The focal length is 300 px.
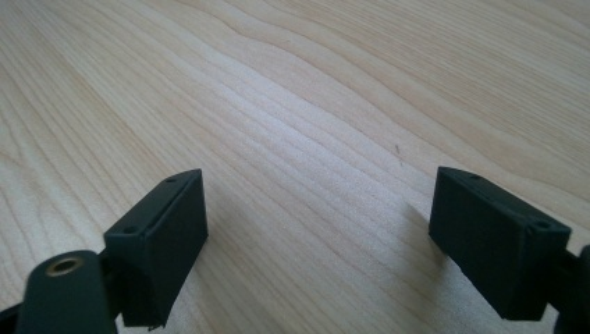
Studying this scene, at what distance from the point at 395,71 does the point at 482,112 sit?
41 mm

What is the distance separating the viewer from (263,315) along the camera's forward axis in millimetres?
91

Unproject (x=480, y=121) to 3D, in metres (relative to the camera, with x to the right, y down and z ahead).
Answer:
(0.078, -0.019, 0.126)

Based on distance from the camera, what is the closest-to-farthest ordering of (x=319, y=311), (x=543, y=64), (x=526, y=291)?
(x=526, y=291) → (x=319, y=311) → (x=543, y=64)

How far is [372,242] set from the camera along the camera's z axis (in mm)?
102

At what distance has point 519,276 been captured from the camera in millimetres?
60

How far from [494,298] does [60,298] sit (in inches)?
3.32

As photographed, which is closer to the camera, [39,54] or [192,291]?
[192,291]

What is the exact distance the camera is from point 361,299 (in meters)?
0.093

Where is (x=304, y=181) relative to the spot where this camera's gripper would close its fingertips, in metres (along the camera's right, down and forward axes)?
(-0.005, -0.001, 0.000)

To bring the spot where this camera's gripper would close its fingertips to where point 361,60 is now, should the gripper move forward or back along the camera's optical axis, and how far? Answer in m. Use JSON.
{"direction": "forward", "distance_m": 0.030}

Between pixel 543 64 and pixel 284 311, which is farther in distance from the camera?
pixel 543 64

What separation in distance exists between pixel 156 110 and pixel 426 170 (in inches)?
4.43

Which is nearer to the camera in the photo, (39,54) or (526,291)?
(526,291)

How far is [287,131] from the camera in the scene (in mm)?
123

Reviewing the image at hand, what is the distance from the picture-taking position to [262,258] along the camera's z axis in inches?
3.90

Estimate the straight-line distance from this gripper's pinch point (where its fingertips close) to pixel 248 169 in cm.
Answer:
2.7

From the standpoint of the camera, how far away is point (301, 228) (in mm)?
104

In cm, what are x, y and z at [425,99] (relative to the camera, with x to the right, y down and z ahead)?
(5.7, -2.9, 13.1)

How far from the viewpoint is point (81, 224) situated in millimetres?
104

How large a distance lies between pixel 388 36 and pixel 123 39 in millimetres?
133

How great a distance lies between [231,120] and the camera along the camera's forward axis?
0.412 ft

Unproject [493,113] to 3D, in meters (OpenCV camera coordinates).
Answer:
(0.084, -0.023, 0.128)

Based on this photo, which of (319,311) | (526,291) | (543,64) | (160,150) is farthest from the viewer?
(543,64)

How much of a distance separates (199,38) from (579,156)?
0.566 ft

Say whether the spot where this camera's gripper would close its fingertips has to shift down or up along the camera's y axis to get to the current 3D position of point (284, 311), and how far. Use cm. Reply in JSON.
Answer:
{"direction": "down", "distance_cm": 3.7}

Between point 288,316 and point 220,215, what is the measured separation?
40 mm
